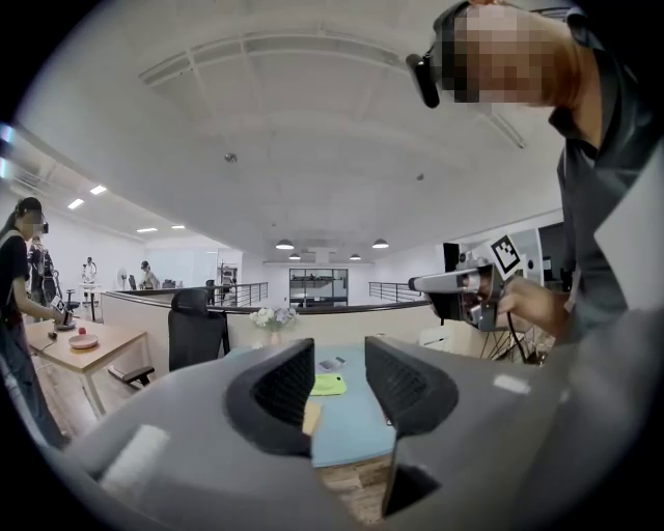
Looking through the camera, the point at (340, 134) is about 213 centimeters away.
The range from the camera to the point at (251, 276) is 583 centimeters.
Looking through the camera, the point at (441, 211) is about 347 centimeters away.
